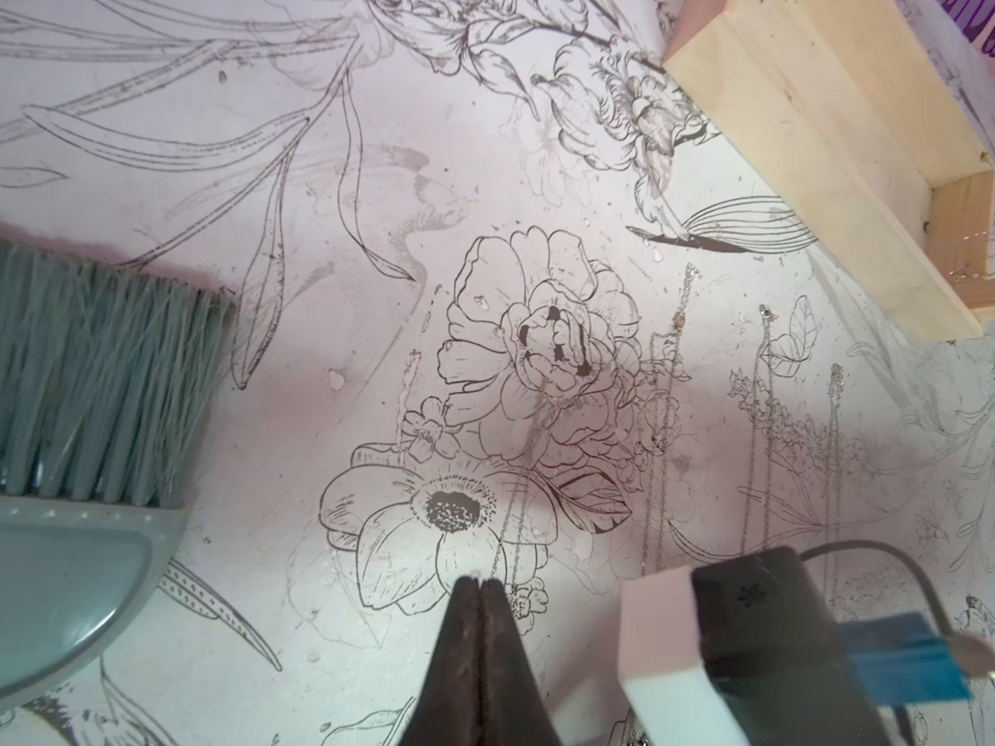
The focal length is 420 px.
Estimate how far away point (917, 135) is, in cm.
33.9
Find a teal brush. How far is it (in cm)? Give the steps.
Location: (63, 353)
Edge pixels: (68, 257), (68, 675)
Size in pixels = 675 - 257 = 418 px
Real size ≈ 10.7 cm
Distance = focal length × real size / size in pixels = 420 × 10.7 / 418 = 10.8 cm
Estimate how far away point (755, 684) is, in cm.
8.3
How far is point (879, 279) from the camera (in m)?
0.296
